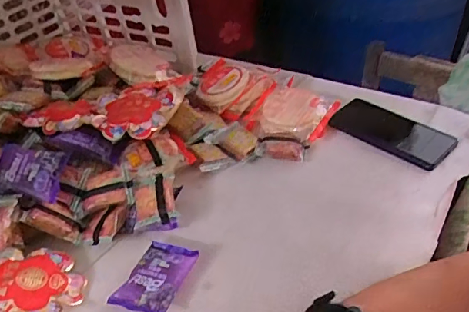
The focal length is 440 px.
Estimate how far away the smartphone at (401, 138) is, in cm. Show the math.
Edge pixels: (336, 111), (447, 156)
Physical span across the line of sight ≈ 16.5 cm
Span in pixels = √((447 - 336)² + (156 - 111)²) = 120 px
Distance = focal length · physical span / span in pixels = 440 · 16.5 / 120 = 60.5 cm
